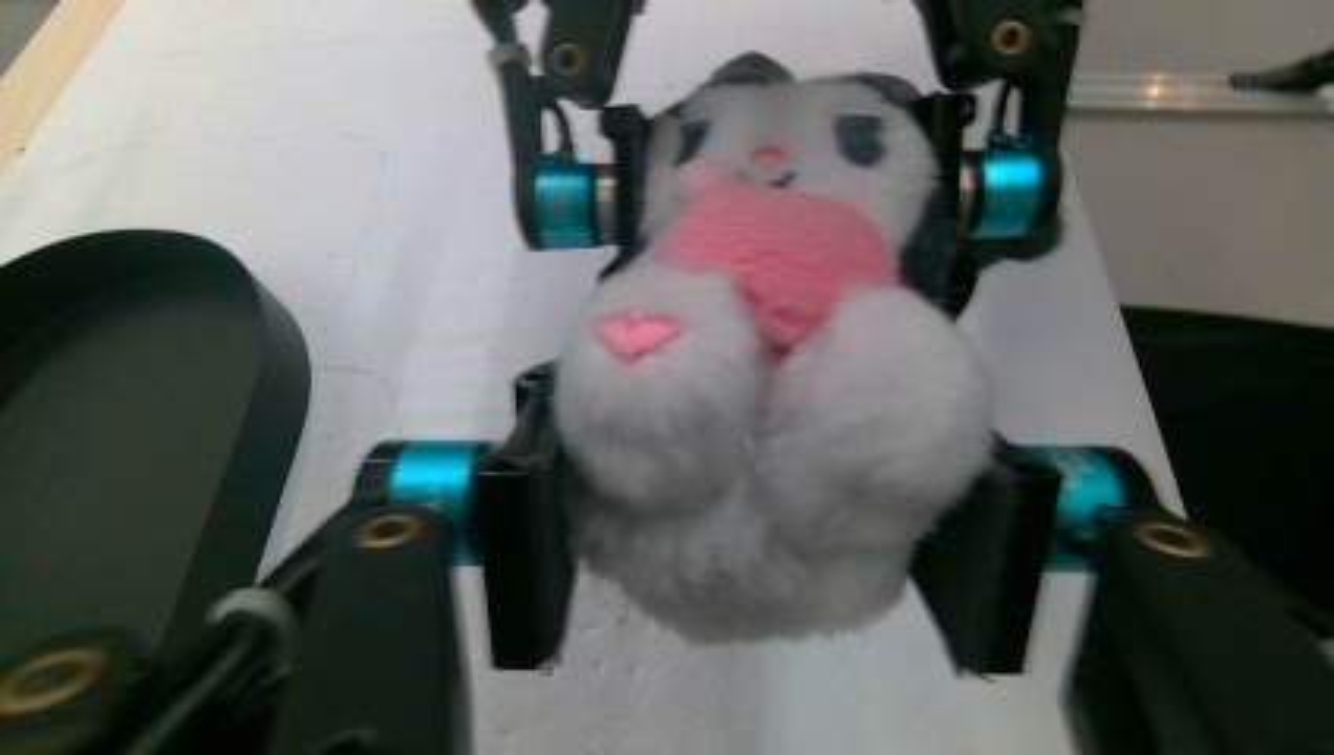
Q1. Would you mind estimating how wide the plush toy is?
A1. The plush toy is approximately 0.041 m in width.

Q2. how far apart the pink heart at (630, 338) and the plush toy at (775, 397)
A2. The real-world distance between the pink heart at (630, 338) and the plush toy at (775, 397) is approximately 0.017 m.

